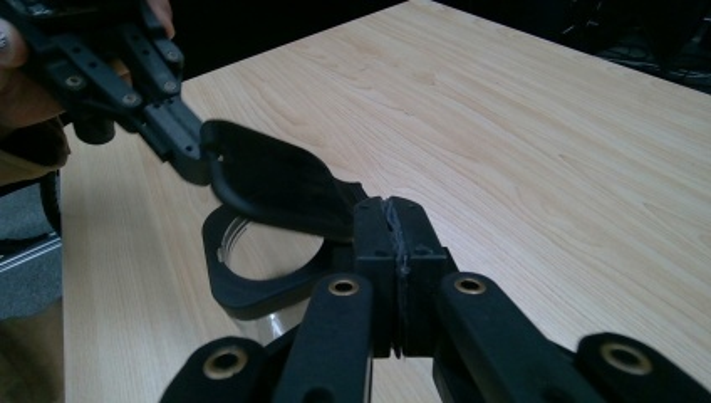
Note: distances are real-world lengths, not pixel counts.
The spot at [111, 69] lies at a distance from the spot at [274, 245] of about 165 mm.
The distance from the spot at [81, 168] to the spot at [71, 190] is 36 mm.
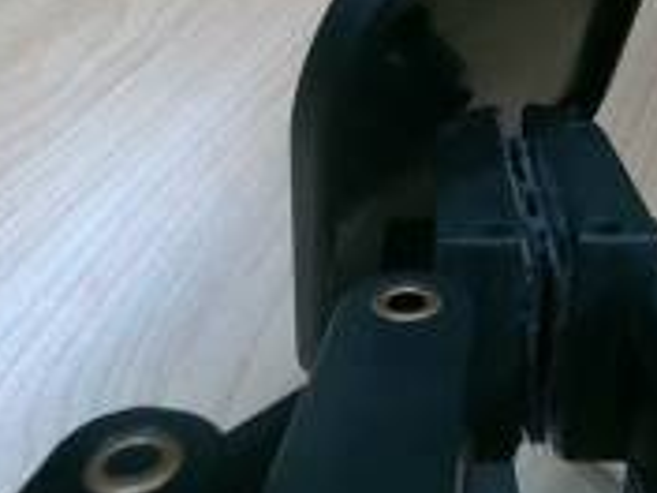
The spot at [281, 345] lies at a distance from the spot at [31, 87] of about 111 mm.
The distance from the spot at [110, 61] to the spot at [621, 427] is 220 mm.
